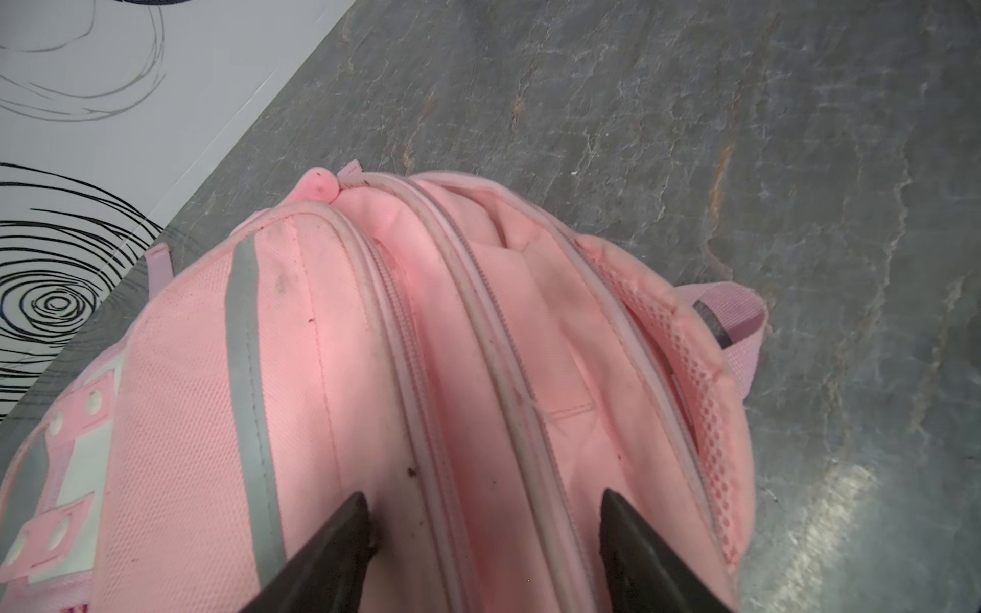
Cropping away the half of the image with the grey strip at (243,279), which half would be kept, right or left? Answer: Right.
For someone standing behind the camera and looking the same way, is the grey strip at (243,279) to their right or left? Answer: Left.
